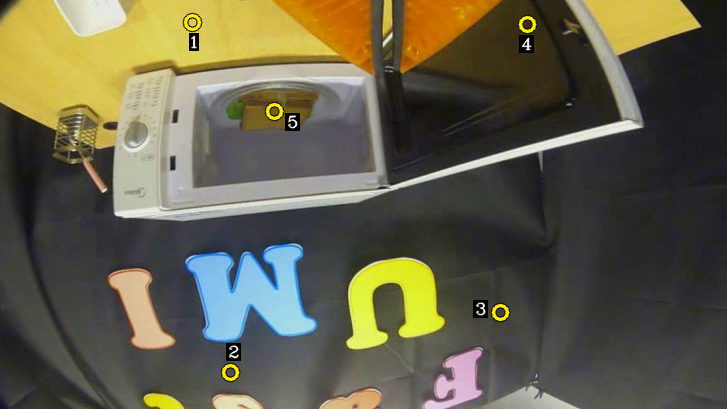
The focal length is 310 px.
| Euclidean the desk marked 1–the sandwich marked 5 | 215 mm |
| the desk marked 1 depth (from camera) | 283 mm |
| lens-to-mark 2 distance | 780 mm |
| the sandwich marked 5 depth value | 463 mm |
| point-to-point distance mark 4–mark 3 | 1117 mm |
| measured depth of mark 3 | 1022 mm |
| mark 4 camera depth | 170 mm |
